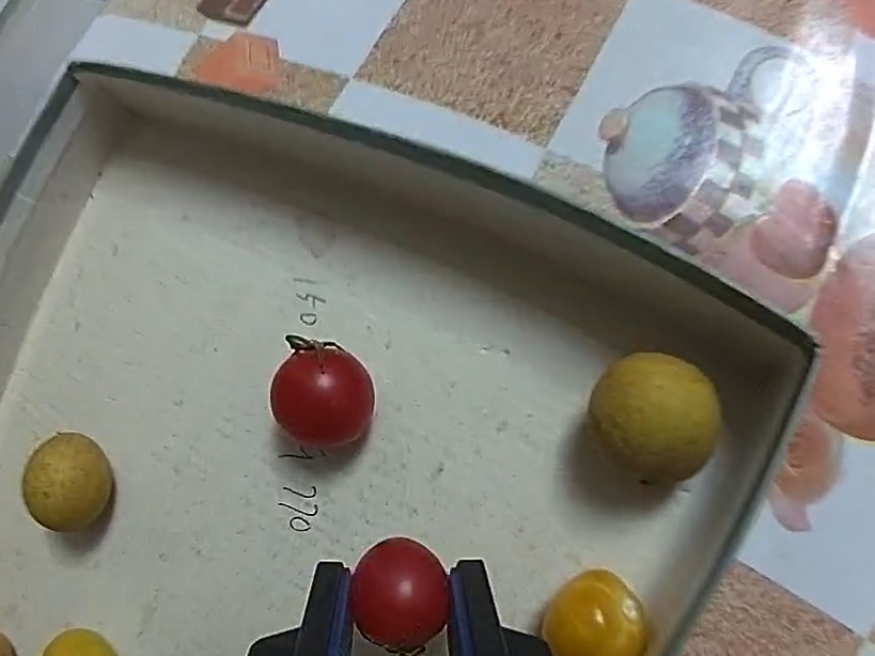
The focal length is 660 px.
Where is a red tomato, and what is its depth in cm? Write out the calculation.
Pixel: (318, 390)
Opposite edges: (313, 445), (331, 342)
Size in the image = sqrt((331 - 313)^2 + (445 - 342)^2) = 105 px
True size ≈ 2.3 cm
Distance from the camera = focal length * true size / size in the image = 660 * 2.3 / 105 = 14.5 cm
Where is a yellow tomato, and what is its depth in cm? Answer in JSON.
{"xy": [592, 622], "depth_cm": 12.1}
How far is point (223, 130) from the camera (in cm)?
16.3
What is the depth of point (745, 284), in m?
0.136
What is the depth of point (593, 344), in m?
0.142
